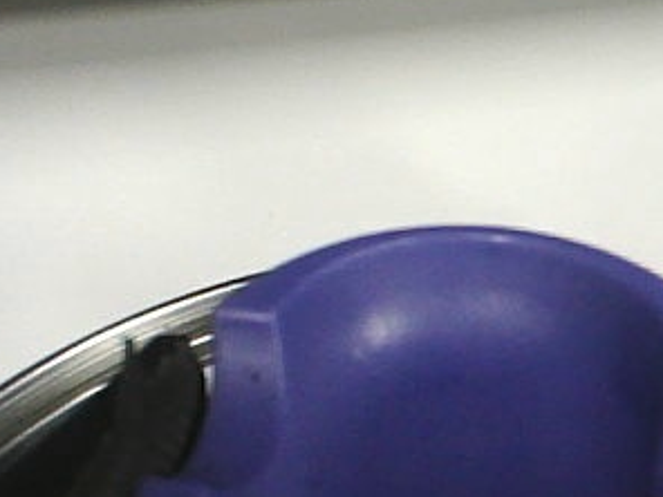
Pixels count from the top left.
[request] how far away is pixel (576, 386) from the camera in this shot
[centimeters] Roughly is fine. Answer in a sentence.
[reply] The distance from the camera to pixel (576, 386) is 11cm.
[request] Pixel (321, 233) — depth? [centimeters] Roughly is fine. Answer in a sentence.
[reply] Relative to the camera, pixel (321, 233) sits at a depth of 44cm.
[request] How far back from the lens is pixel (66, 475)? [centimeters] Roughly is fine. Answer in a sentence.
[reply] Relative to the camera, pixel (66, 475) sits at a depth of 8cm.
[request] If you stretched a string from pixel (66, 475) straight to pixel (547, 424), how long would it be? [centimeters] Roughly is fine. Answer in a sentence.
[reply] Going straight from pixel (66, 475) to pixel (547, 424) covers 5cm.
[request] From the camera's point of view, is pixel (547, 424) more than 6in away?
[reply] no
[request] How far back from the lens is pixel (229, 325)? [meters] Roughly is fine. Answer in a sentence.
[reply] In this image, the depth of pixel (229, 325) is roughly 0.11m.
